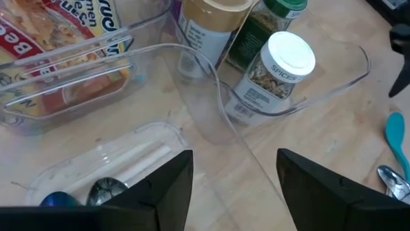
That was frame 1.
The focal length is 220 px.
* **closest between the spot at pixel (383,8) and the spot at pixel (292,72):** spot at pixel (292,72)
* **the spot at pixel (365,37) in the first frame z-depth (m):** 0.428
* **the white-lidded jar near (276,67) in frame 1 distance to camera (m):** 0.173
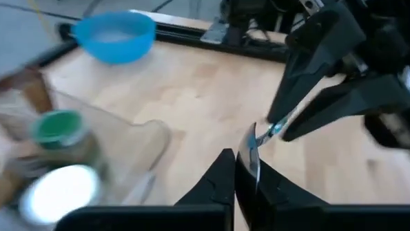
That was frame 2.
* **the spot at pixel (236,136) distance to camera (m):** 0.365
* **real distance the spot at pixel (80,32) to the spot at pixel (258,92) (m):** 0.414
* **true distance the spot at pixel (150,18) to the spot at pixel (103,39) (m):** 0.129
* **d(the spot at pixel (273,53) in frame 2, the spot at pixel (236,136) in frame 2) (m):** 0.283
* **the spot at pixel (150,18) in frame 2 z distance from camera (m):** 0.534
